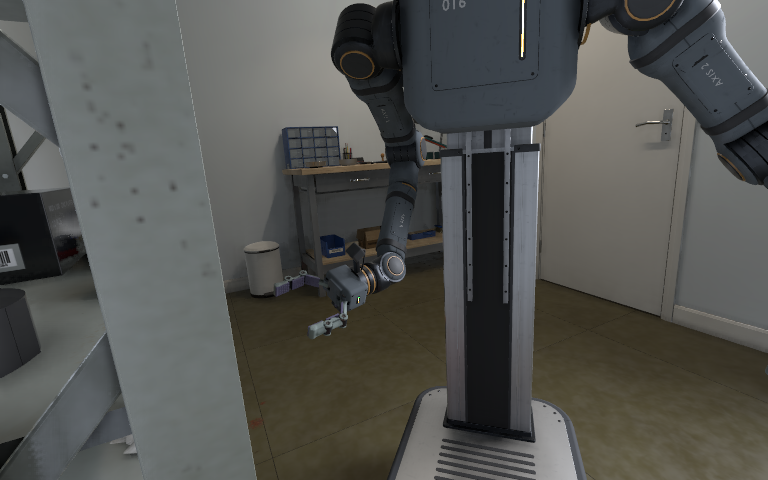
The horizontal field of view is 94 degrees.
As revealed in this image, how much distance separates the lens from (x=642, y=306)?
2024 millimetres

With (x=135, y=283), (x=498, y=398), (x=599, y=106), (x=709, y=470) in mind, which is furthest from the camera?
(x=599, y=106)

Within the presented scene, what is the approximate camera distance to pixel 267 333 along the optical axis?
2.063m

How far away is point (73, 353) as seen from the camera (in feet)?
0.956

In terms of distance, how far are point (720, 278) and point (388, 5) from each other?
1.999 metres

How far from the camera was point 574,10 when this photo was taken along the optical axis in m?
0.519

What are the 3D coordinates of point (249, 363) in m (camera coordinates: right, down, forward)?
(-0.656, 0.603, 1.759)

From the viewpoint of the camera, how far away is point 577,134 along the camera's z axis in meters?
2.208

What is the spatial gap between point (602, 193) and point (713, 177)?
52.2 centimetres

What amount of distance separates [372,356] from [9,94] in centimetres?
171.7

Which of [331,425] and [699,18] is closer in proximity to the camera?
[699,18]

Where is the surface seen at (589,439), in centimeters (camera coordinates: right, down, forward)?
(66.8, 64.9, 117.2)

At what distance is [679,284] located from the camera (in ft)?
6.049

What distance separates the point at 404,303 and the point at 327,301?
536mm

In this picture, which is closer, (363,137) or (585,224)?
(585,224)

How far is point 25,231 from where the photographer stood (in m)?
0.503

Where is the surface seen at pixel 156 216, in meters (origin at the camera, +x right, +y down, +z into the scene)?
(-0.108, -0.011, 0.170)

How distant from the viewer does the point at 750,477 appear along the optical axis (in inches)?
39.62

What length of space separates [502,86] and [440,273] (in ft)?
7.985

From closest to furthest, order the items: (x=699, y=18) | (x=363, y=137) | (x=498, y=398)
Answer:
(x=699, y=18)
(x=498, y=398)
(x=363, y=137)

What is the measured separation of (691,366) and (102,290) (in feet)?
6.641

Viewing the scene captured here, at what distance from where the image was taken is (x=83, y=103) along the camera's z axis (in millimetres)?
152

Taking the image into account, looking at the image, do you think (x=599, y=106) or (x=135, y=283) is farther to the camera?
(x=599, y=106)
